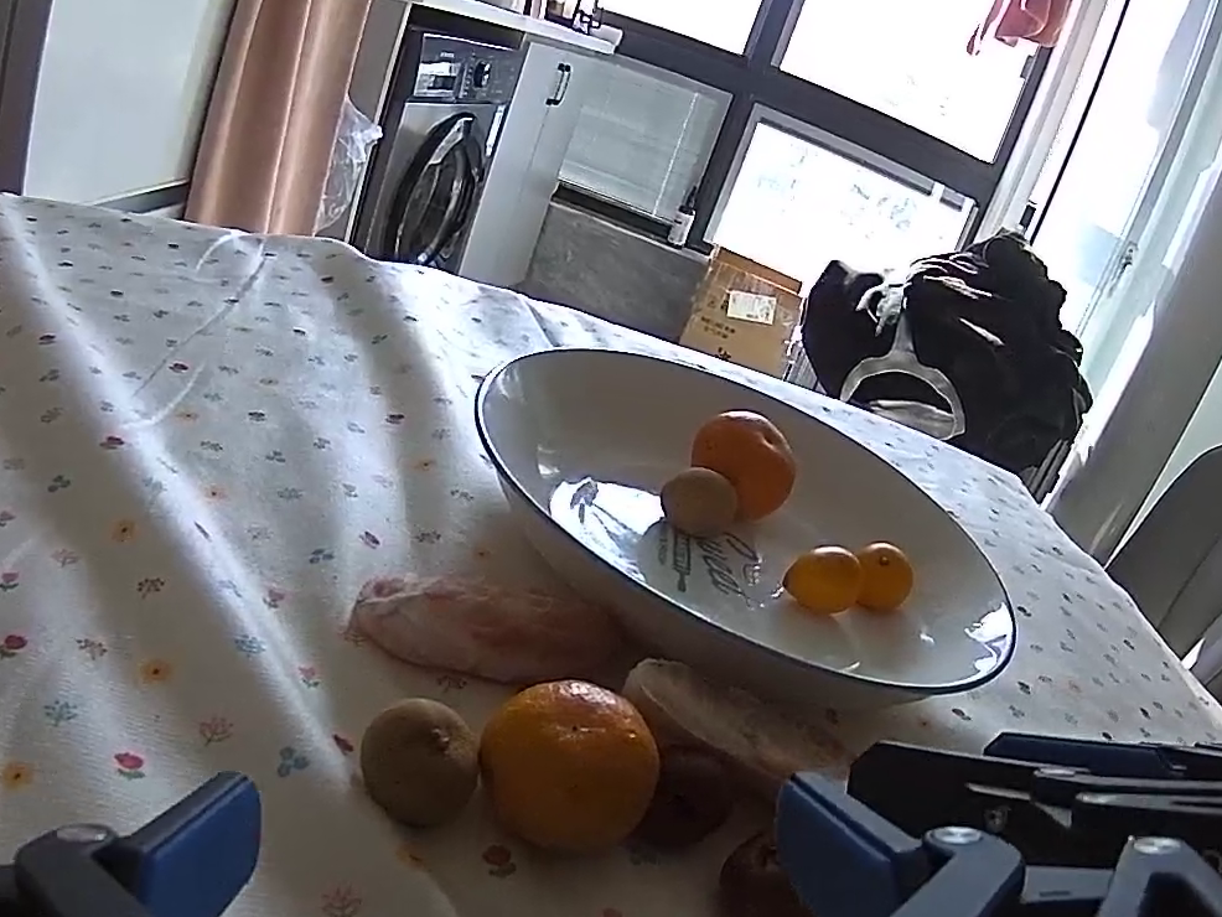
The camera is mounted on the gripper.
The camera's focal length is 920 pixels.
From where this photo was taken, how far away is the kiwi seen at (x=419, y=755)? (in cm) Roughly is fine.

19

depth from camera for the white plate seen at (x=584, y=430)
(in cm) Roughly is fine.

35

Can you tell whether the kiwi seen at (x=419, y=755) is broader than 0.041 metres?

No

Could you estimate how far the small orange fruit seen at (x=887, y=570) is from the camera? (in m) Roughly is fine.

0.33

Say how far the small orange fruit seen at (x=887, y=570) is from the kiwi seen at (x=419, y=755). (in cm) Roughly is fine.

21

